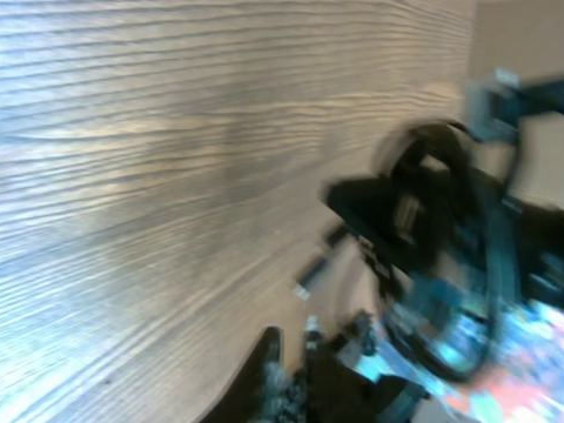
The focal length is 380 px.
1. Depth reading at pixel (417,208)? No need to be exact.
Around 0.23 m.
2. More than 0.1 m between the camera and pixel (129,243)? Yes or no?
Yes.
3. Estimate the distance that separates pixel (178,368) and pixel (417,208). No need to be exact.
Around 0.27 m.
